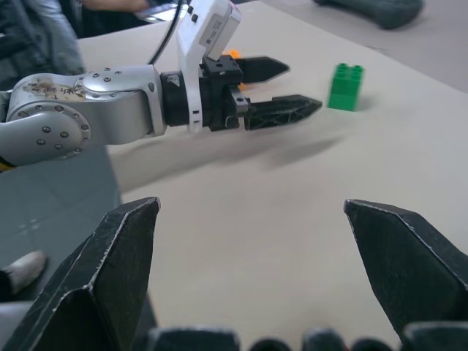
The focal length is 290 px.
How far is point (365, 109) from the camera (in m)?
0.310
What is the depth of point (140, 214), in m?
0.082
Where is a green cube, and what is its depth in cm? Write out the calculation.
Location: (345, 88)
Edges: (341, 109), (350, 66)
Apparent span = sqrt((350 - 341)**2 + (109 - 66)**2) = 44 px
Actual span ~ 4.6 cm
Depth = focal length * actual span / apparent span = 290 * 4.6 / 44 = 30.3 cm
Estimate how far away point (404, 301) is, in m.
0.072
